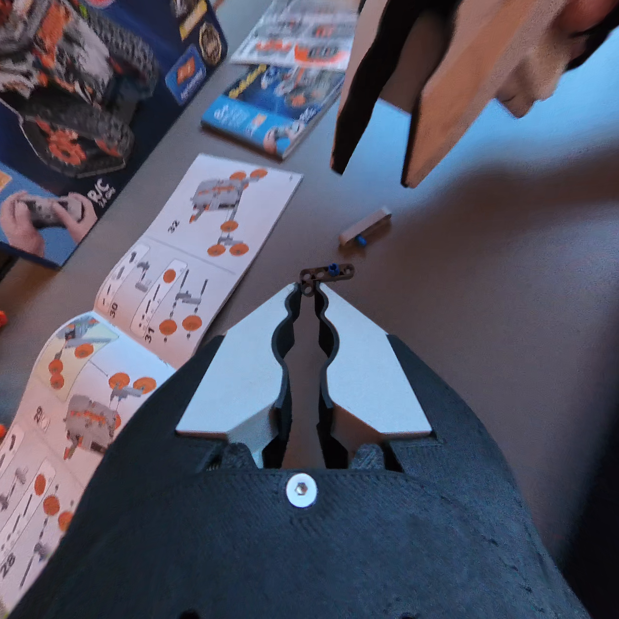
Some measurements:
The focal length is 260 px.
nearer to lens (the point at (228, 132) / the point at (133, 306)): The point at (133, 306)
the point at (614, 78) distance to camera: 7 inches
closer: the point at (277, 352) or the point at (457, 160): The point at (277, 352)
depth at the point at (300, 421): 6 inches
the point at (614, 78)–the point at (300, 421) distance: 12 inches
